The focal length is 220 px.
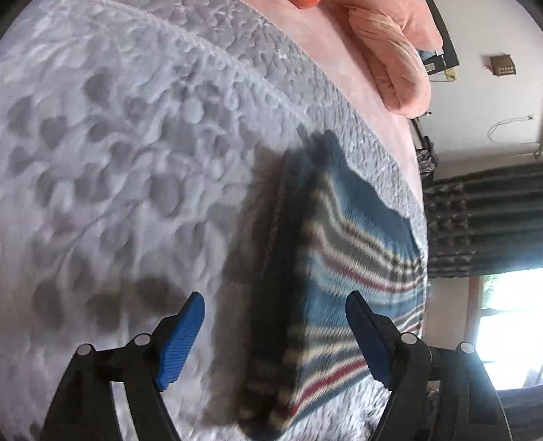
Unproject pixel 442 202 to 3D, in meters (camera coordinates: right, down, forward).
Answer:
(2.148, -0.261, 2.239)

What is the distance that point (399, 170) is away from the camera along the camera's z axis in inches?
21.90

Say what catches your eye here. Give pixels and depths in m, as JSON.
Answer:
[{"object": "grey quilted bedspread", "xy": [121, 176], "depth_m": 0.113}, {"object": "striped knit garment", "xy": [348, 278], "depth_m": 0.214}]

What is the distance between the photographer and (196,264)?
0.465 feet

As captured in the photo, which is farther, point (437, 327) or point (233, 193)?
point (437, 327)

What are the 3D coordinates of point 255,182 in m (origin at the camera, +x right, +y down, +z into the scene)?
(-0.013, -0.031, 0.185)

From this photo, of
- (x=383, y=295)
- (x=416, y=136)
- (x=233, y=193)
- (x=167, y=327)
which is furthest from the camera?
(x=416, y=136)

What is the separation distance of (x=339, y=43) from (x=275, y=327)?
64.1cm

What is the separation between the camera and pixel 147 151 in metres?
0.126

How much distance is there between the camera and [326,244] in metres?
0.183

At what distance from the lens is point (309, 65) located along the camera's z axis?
0.954 ft

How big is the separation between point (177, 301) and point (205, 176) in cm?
8.8

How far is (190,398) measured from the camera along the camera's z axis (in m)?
0.114

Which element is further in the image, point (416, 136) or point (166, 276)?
point (416, 136)

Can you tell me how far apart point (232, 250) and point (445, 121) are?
8.784ft

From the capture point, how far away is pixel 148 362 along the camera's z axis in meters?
0.061

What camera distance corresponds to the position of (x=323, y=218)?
0.592 feet

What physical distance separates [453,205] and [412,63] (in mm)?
2445
